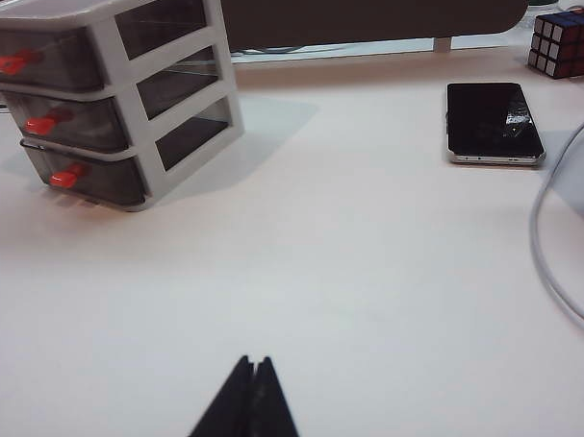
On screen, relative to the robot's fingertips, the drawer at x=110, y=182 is higher.
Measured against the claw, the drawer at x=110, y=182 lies left.
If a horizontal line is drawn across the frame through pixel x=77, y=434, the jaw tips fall above it.
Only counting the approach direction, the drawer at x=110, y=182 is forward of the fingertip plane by 24.9 cm.
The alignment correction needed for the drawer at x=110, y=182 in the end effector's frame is 14.9 cm left and 8.9 cm down.
